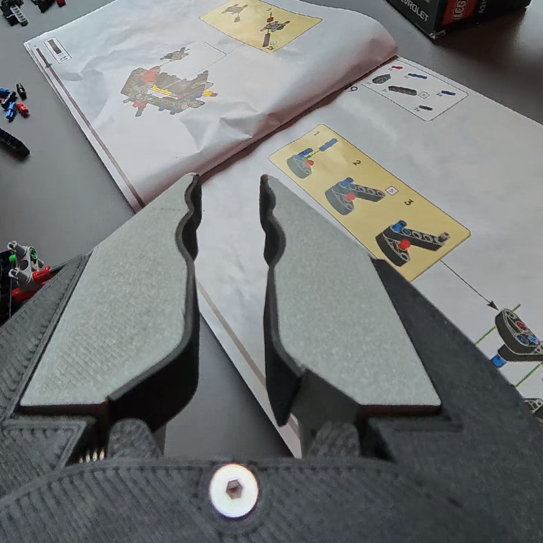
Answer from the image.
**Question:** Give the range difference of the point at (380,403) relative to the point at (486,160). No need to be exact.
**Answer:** -5 in

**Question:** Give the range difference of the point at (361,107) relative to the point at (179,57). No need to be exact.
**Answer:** -2 in

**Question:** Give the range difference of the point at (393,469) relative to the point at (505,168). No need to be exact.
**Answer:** -6 in

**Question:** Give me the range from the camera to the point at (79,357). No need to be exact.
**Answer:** 3 in

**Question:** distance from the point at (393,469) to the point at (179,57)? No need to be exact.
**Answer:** 12 in

